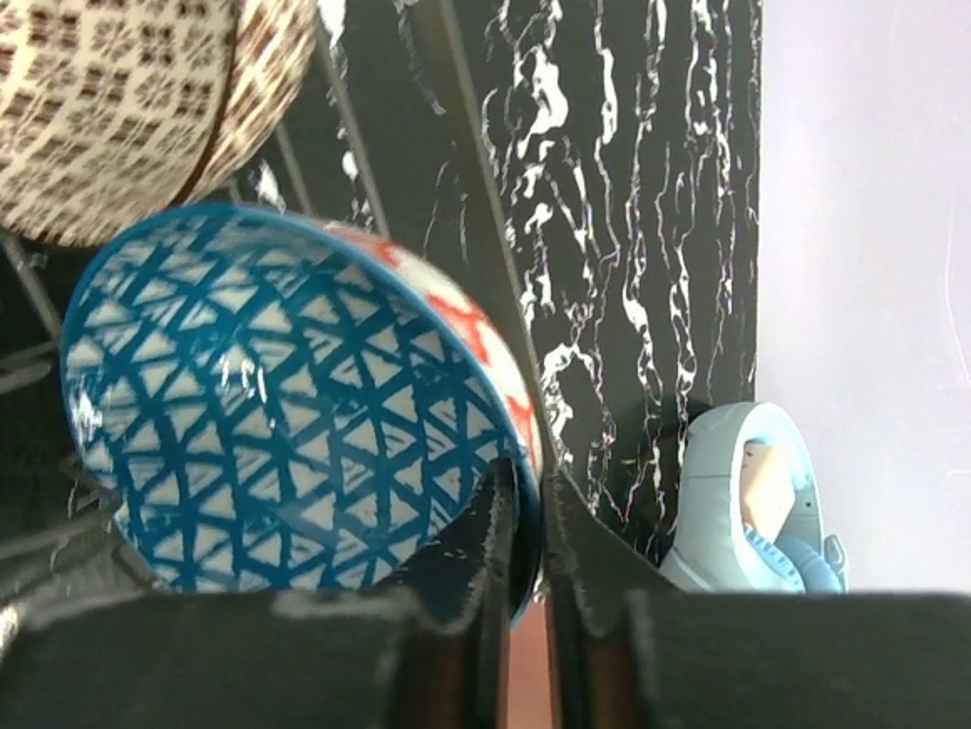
Prompt: Say the depth of the blue patterned bowl seen at (280, 423).
(1) 0.099 meters
(2) 0.336 meters
(3) 0.619 meters
(4) 0.182 meters
Response: (4) 0.182 meters

Prompt: Determine the left-right offset of the blue headphones seen at (749, 490) from the fingertips.
(1) 0.146 meters right
(2) 0.146 meters left
Response: (1) 0.146 meters right

Prompt: Find the distance between the blue headphones seen at (749, 490) and the camera.
(1) 0.268 meters
(2) 0.444 meters
Response: (2) 0.444 meters

Prompt: Figure out whether the blue patterned bowl seen at (280, 423) lies left or right of the hand.
(1) right
(2) left
Response: (2) left

